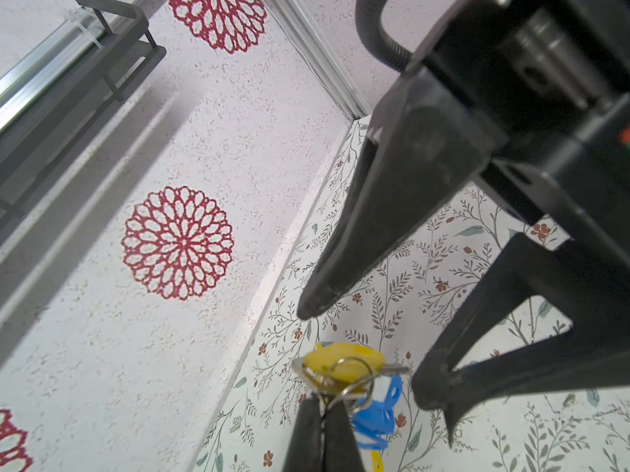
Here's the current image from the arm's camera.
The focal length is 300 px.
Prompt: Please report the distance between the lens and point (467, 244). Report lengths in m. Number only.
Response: 0.338

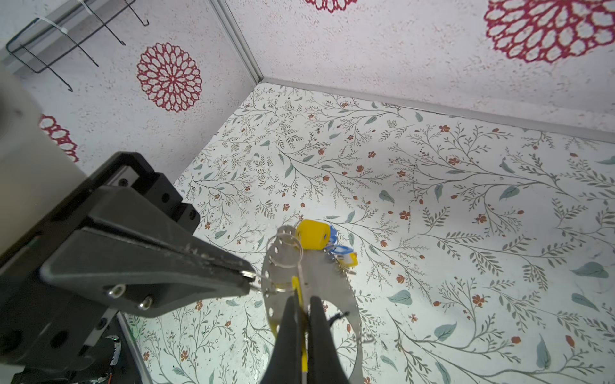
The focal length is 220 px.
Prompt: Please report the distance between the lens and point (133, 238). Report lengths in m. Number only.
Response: 0.100

